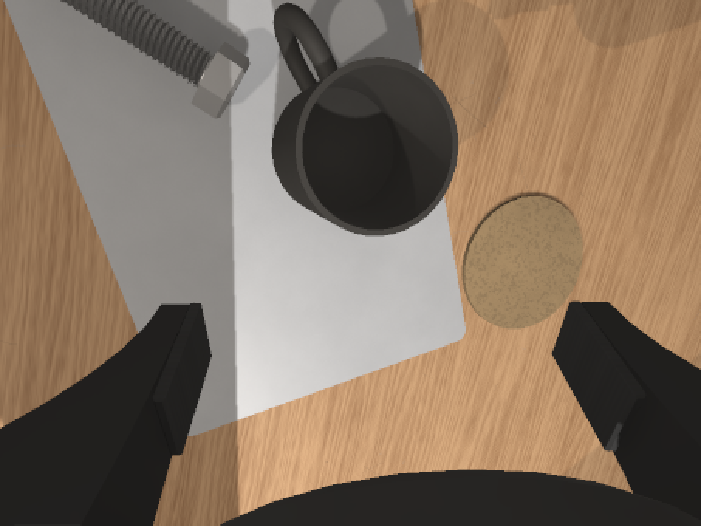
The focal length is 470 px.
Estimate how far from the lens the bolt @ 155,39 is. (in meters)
0.23 meters, roughly.
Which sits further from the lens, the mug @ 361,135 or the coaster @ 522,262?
The coaster is deeper.
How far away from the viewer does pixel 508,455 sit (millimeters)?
383 millimeters from the camera.
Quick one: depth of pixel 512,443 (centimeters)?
38 centimeters.
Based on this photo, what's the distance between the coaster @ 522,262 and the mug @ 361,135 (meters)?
0.15 meters or so.
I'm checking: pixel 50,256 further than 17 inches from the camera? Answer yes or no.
No.
